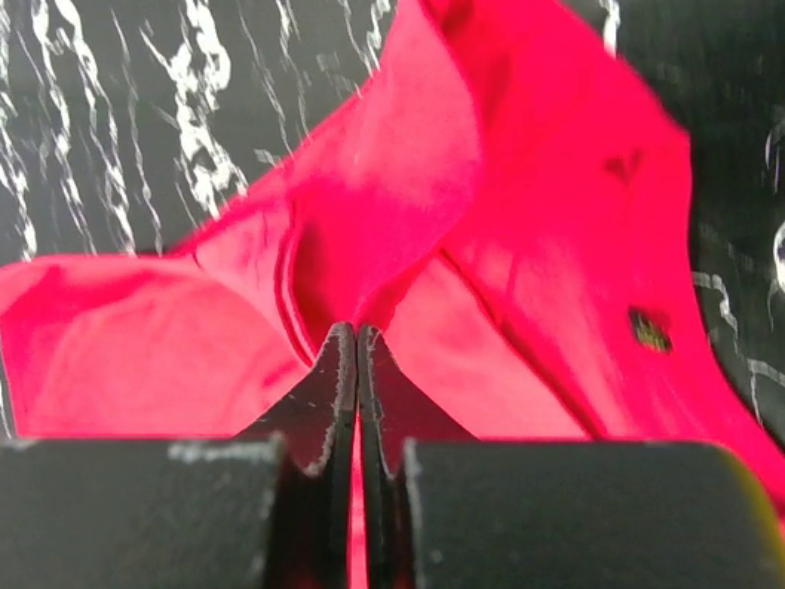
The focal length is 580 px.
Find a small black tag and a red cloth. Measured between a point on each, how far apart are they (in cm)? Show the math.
Small black tag: pixel (649, 333), depth ~ 23.4 cm
Red cloth: pixel (487, 205), depth ~ 26.9 cm
Difference across the image ~ 8.0 cm
Depth difference = 26.9 - 23.4 = 3.5 cm
Distance = sqrt(difference across the image**2 + depth difference**2) = sqrt(8.0**2 + 3.5**2) = 8.7 cm
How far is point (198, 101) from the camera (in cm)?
37.8
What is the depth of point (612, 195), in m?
0.239
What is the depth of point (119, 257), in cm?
45.0
